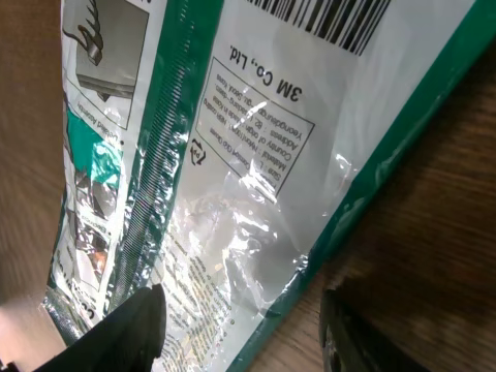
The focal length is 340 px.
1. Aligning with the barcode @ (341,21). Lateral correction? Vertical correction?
0.022m right, 0.073m up
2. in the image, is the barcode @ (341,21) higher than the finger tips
yes
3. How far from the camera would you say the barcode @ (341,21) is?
0.069m
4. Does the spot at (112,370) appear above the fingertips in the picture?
no
